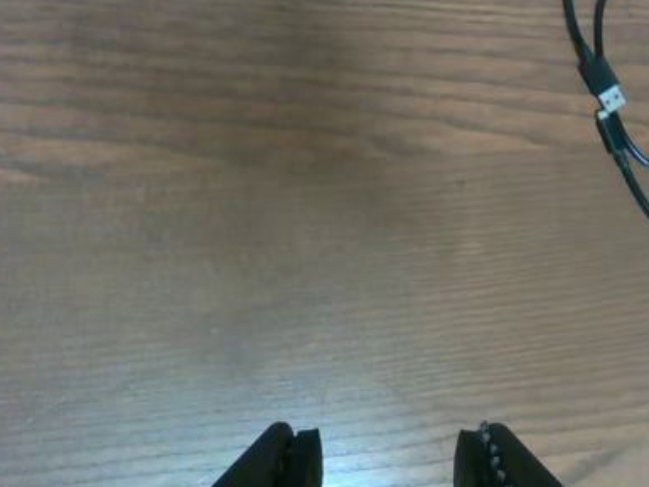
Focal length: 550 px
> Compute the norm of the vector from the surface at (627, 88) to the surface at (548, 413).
About 0.208 m
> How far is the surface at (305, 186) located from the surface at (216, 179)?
About 0.045 m
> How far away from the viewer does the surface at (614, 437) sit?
About 0.294 m
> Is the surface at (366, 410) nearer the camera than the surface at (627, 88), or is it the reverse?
The surface at (366, 410)
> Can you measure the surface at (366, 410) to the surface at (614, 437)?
About 0.147 m
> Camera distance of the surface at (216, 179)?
About 0.290 m
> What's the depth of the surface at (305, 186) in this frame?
About 0.295 m
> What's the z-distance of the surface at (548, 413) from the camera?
About 0.292 m
